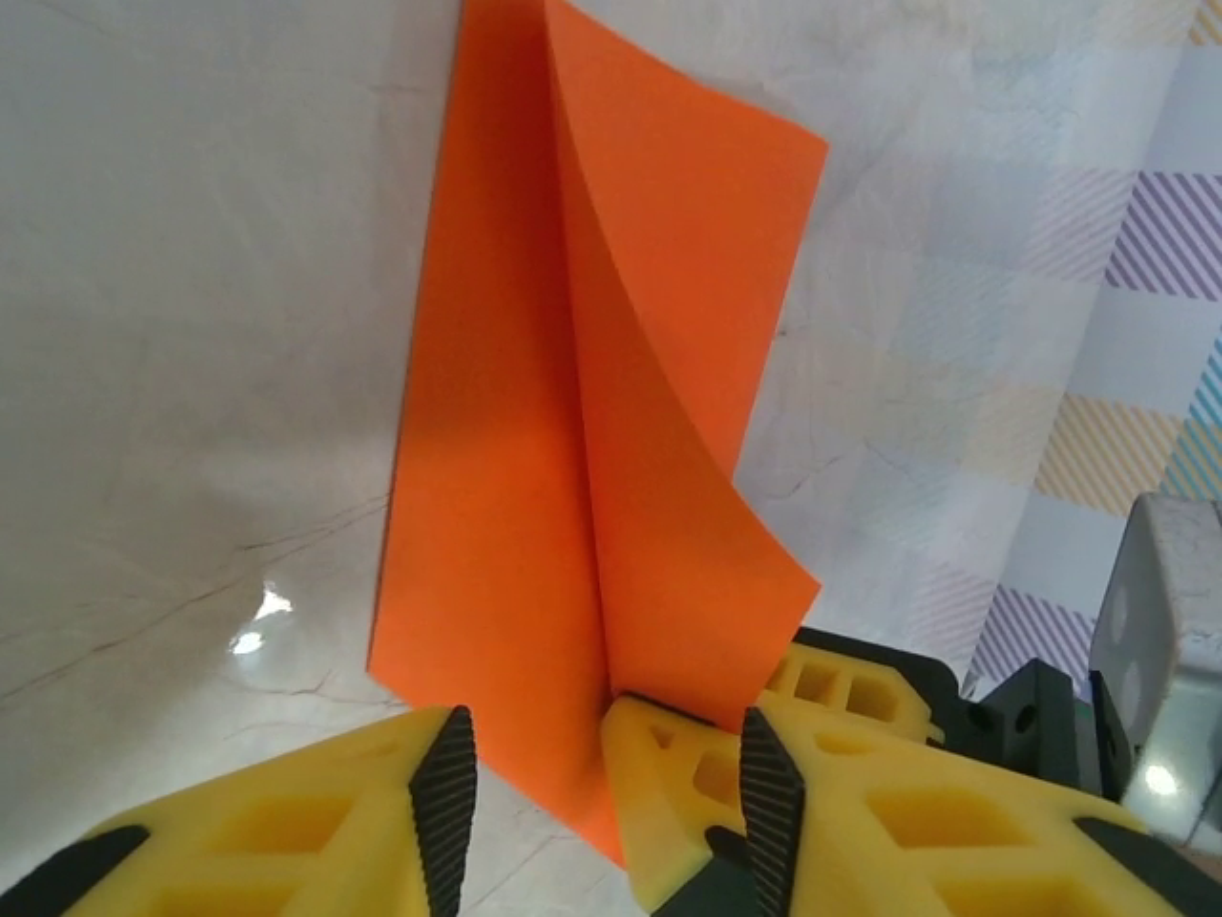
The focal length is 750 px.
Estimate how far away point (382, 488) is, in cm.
10.4
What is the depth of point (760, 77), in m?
0.142
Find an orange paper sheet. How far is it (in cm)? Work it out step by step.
Position in the image: (579, 558)
Edges: (566, 823), (667, 67)
Apparent size = √((667 − 566)² + (823 − 67)²) = 763 px
True size ≈ 15.4 cm
Distance = focal length × true size ÷ apparent size = 750 × 15.4 ÷ 763 = 15.1 cm
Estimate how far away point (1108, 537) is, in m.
0.611
